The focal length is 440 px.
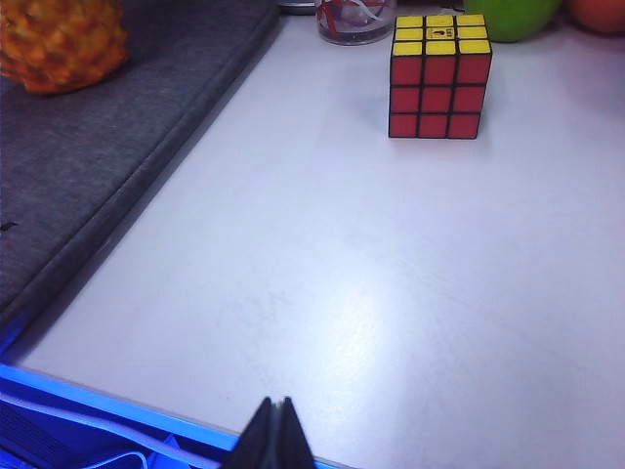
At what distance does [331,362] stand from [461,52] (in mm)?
187

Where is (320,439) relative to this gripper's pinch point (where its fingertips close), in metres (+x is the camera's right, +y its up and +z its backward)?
(0.010, -0.042, -0.076)

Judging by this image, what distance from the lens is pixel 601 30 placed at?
1.179 ft

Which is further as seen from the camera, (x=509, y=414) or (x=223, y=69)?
(x=223, y=69)

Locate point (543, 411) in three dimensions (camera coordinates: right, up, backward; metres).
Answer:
(0.086, -0.068, -0.171)

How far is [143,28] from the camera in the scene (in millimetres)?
416

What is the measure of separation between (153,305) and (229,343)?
4.8 centimetres

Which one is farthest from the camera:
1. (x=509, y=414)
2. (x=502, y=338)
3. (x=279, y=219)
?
(x=279, y=219)

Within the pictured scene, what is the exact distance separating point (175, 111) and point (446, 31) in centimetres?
18.7

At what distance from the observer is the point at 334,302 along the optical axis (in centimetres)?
21.4

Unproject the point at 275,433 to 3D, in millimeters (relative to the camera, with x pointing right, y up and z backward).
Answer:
(-8, -38, -85)

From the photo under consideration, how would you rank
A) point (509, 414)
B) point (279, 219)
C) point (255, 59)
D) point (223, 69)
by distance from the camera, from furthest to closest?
point (255, 59), point (223, 69), point (279, 219), point (509, 414)

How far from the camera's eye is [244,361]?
0.197m

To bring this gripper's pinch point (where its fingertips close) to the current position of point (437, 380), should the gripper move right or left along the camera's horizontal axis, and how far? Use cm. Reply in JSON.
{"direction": "right", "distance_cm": 5.8}

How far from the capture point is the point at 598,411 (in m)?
0.169

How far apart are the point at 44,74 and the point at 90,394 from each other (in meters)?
0.247

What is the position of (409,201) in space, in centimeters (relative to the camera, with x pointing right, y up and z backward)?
(5.3, 1.8, -25.7)

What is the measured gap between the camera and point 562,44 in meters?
0.370

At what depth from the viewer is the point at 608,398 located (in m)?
0.172

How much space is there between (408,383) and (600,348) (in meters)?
0.082

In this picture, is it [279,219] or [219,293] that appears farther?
[279,219]

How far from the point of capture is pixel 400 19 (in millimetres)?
296

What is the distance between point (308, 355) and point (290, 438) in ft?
0.377

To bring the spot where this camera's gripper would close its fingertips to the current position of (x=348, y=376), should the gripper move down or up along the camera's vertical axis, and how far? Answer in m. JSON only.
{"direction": "down", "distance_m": 0.023}

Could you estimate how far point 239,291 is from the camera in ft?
0.734

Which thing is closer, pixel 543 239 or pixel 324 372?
pixel 324 372

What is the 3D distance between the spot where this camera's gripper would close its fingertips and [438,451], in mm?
97
